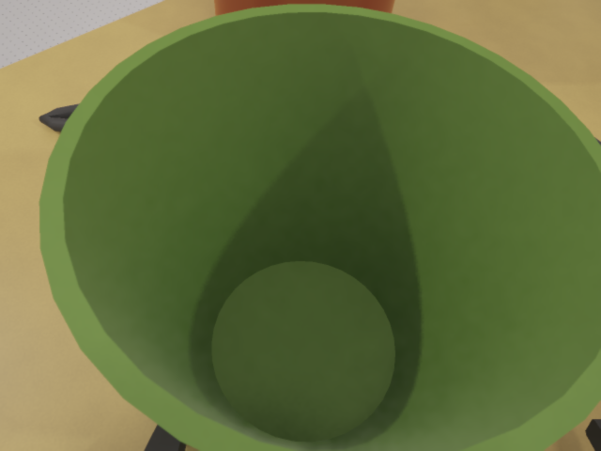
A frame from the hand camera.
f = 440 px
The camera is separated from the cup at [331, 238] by 141 millimetres.
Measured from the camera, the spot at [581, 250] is 72 millimetres away.
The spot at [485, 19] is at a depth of 254 millimetres.
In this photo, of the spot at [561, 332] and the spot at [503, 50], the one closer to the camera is the spot at [561, 332].
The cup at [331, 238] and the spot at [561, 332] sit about 81 millimetres from each other.
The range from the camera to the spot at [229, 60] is 92 millimetres.
